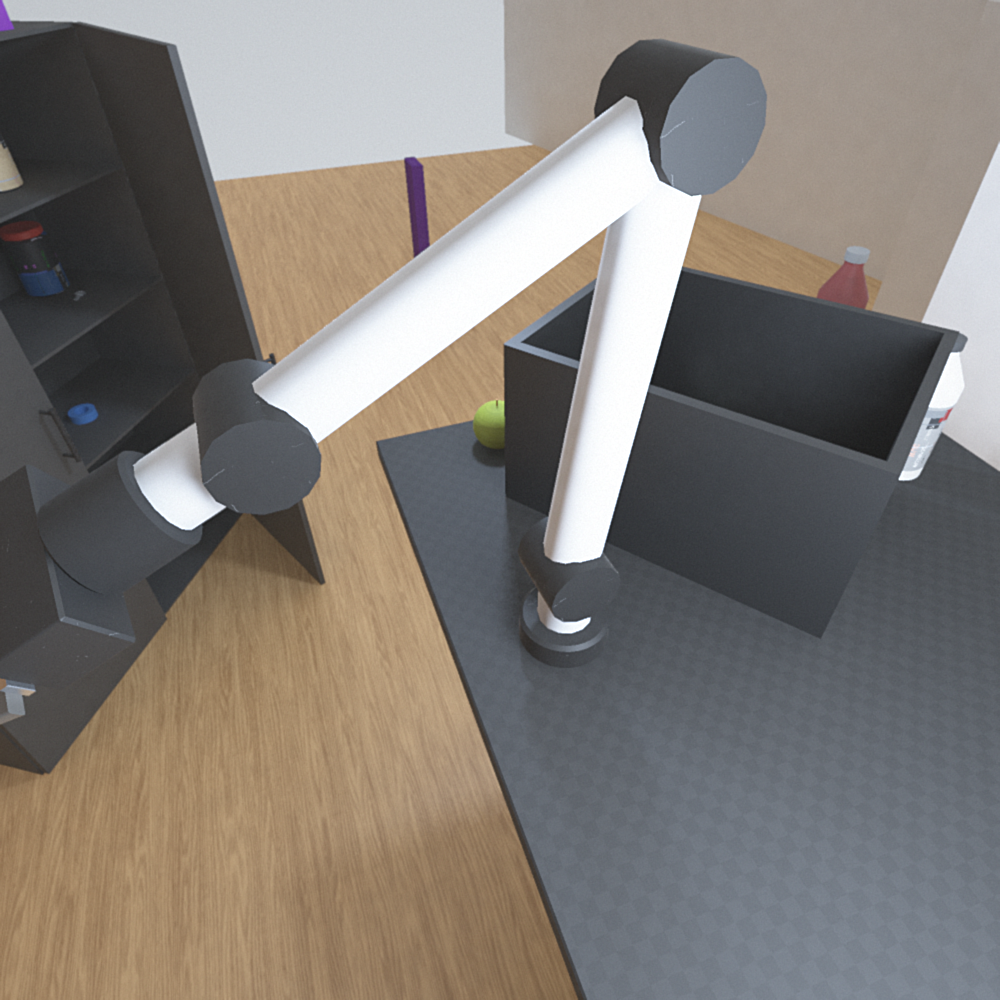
The spot at pixel [573, 420] lies at roughly 0.532 m from the camera.
The depth at the spot at pixel [504, 894] is 1.227 m.
Relative to the camera, the spot at pixel [727, 388] sits at a depth of 0.926 m.
The spot at pixel [704, 45] appears at a camera distance of 3.515 m.
A string stretched from the spot at pixel [794, 426] to the spot at pixel [501, 215] would measure 0.642 m.
As the crow flies, the spot at pixel [858, 281] to the spot at pixel [727, 388] is 0.245 m.
The spot at pixel [794, 426] appears at a camera distance of 0.899 m.
Looking through the camera, the spot at pixel [501, 215] is about 0.395 m away.
